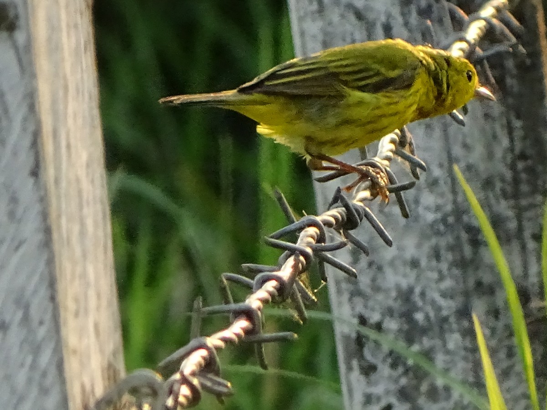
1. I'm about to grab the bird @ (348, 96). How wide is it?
About 4.4cm.
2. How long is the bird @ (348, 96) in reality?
About 11.2cm.
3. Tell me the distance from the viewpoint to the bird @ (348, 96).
About 43.6cm.
